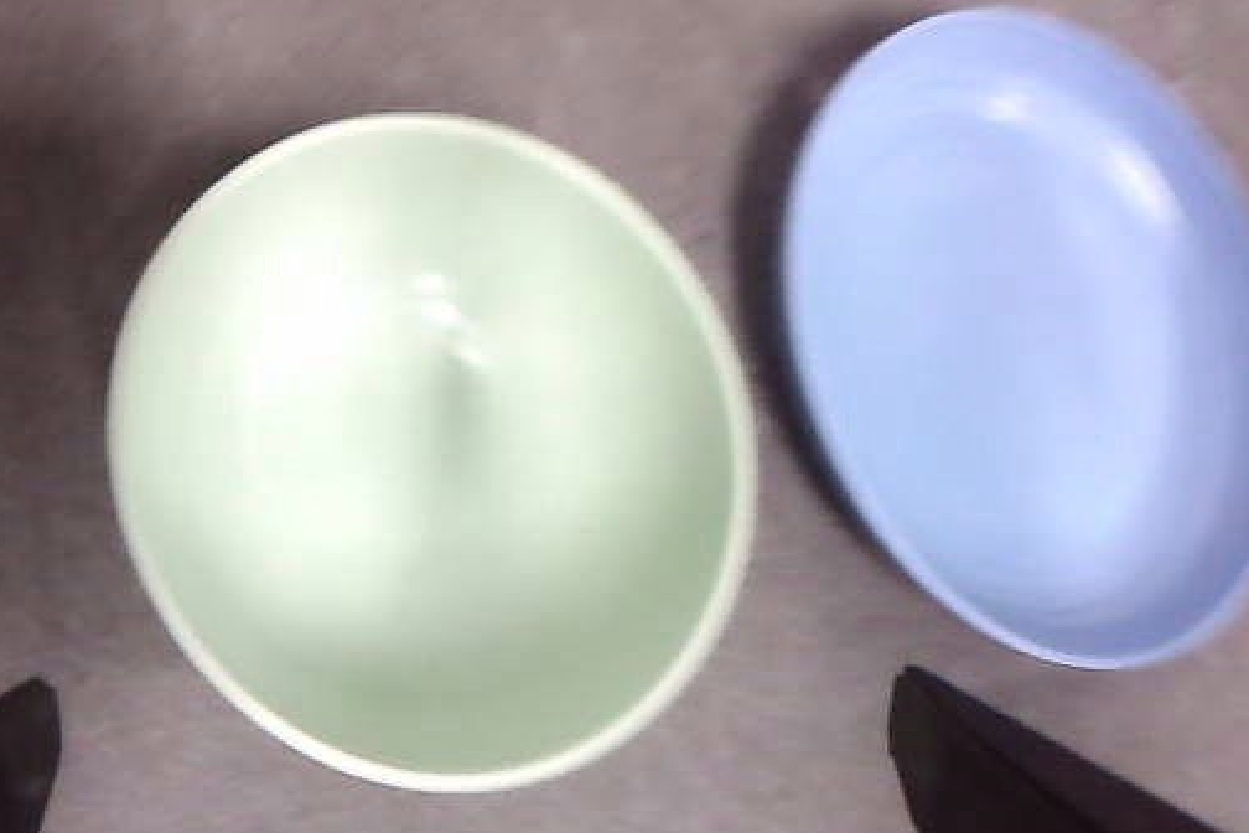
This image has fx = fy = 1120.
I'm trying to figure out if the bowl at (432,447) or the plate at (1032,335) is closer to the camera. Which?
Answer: The bowl.
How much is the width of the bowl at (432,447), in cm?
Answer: 13.8 cm.
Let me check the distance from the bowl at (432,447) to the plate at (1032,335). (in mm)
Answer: 205 mm.
